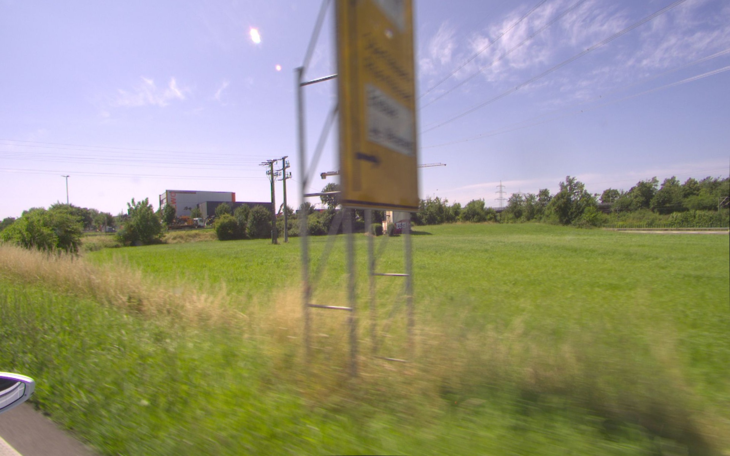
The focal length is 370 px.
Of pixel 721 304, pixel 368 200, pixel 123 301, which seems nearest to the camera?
pixel 368 200

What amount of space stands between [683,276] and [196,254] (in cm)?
3798

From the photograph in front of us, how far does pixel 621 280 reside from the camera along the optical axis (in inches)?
640

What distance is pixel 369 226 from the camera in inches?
174

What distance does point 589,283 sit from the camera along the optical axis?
15716mm

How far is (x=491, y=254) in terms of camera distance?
2890 centimetres

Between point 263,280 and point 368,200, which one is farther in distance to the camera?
point 263,280

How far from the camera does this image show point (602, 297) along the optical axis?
13.3 m

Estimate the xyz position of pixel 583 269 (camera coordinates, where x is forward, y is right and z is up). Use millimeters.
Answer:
(20498, 11974, -1824)

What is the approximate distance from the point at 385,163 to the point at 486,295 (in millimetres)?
11912

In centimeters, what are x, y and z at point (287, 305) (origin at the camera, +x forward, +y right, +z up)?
(1291, -269, -234)

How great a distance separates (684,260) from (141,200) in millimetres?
88597

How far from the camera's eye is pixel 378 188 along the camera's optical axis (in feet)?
12.1

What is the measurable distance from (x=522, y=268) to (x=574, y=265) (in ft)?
10.3

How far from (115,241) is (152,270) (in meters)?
54.5

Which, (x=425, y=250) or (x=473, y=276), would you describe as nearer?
(x=473, y=276)

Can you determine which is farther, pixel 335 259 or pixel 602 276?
pixel 335 259

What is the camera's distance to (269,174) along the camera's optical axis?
64467 millimetres

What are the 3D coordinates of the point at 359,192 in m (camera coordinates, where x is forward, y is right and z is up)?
(3.37, -0.05, 0.37)

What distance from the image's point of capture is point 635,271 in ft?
61.8

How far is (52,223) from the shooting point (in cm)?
2474

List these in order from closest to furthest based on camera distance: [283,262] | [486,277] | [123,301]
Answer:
[123,301]
[486,277]
[283,262]

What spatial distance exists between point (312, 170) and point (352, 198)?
50 cm
